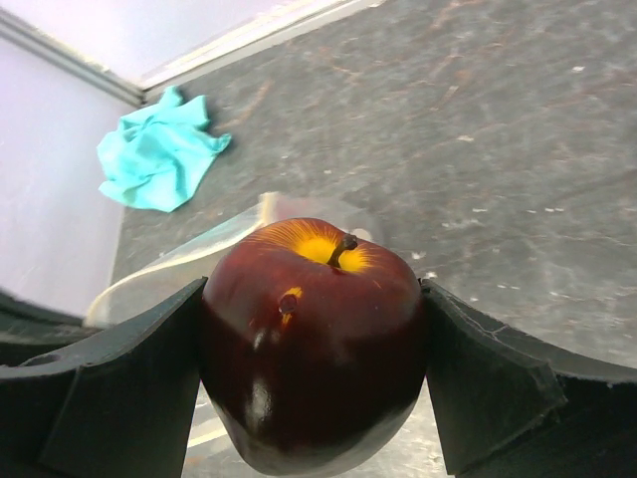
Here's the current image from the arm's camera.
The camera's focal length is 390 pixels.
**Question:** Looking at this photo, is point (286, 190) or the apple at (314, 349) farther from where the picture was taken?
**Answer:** point (286, 190)

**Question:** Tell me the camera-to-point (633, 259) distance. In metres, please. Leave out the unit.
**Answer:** 0.293

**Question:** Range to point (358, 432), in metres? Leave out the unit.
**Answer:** 0.097

